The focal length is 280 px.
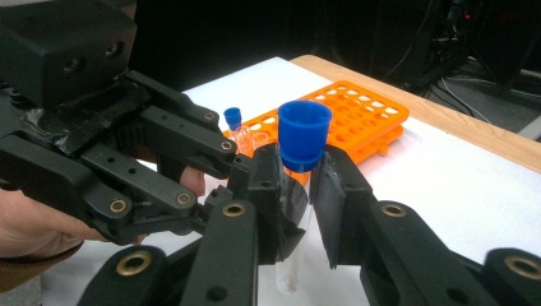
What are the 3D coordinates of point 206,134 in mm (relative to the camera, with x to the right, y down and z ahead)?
(-33, -9, 142)

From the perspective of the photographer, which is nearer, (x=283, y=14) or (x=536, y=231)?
(x=536, y=231)

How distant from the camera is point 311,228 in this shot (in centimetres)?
29.0

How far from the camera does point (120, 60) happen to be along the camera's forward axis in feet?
0.464

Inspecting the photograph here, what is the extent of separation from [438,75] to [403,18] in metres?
0.541

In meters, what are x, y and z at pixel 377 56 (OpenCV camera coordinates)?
(0.586, -0.525, 1.511)

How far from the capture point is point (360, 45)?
4.997 ft

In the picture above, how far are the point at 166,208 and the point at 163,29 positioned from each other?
3.483 ft

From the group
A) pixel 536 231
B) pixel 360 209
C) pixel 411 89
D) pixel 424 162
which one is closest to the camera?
pixel 360 209

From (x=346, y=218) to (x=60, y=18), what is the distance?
0.131 meters

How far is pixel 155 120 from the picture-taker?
0.139 meters

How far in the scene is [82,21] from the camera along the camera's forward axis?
0.116m

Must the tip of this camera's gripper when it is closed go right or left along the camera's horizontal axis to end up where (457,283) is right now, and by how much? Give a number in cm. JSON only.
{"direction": "right", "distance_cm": 2.3}

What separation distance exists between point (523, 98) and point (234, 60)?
1.586m

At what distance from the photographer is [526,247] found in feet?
0.838

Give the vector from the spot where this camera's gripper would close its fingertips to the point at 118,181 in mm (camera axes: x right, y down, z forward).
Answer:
(-71, 5, 0)

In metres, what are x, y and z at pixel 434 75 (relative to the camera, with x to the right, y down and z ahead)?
(0.971, -0.454, 1.627)

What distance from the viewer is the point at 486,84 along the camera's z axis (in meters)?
1.661

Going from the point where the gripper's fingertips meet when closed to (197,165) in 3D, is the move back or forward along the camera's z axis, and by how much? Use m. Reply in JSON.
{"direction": "forward", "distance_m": 0.033}

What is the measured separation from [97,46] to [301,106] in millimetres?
103

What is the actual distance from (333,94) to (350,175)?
34.8 centimetres

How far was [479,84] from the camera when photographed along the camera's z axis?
1.669m

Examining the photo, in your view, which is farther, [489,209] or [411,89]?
[411,89]

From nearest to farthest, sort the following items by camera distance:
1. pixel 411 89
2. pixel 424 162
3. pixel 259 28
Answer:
pixel 424 162 → pixel 259 28 → pixel 411 89

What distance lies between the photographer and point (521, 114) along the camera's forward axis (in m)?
1.419

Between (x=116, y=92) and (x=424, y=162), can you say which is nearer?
(x=116, y=92)

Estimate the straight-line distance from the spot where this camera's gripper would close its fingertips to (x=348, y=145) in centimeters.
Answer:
21.6
